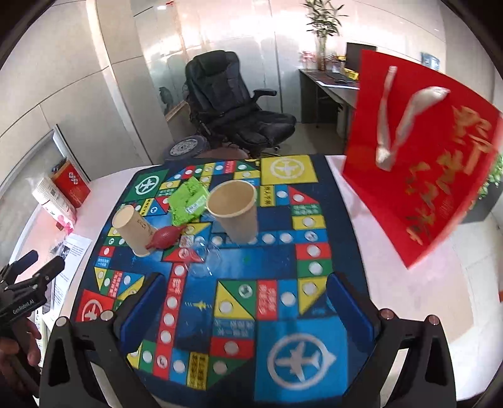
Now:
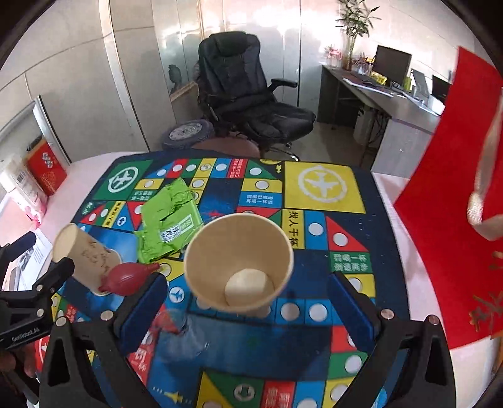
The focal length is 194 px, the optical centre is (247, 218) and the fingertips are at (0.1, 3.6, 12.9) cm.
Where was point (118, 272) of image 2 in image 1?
[160, 232]
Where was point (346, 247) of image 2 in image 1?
[302, 201]
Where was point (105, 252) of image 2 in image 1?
[149, 223]
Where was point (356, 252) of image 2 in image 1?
[309, 204]
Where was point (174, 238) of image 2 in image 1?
[194, 210]
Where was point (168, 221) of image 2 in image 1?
[189, 201]
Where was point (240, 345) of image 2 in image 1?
[240, 261]
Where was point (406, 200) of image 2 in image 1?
[347, 168]
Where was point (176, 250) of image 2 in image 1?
[197, 216]
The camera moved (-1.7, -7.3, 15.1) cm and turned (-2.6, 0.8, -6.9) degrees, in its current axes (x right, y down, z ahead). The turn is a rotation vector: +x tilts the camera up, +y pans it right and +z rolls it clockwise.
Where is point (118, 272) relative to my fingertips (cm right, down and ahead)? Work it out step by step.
In image 1: (160, 232)
Lens distortion: too large to triangulate
Estimated depth ≈ 18.4 cm
Right of the camera ≈ -15.1 cm
Down from the camera ≈ 6.4 cm
Offset = (right, down, depth) - fingertips = (-15.1, 6.4, 18.4) - (0.1, 3.6, 12.9) = (-15.2, 2.8, 5.5) cm
Would the fingertips close on that exact spot? no
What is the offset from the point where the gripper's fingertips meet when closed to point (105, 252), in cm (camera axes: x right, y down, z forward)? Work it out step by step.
In image 1: (149, 223)
Lens distortion: too large to triangulate
Estimated depth ≈ 19.7 cm
Right of the camera ≈ -18.3 cm
Down from the camera ≈ 4.4 cm
Offset = (right, down, depth) - fingertips = (-18.3, 4.4, 19.7) - (0.1, 3.6, 12.9) = (-18.4, 0.8, 6.8) cm
Would the fingertips close on that exact spot? no
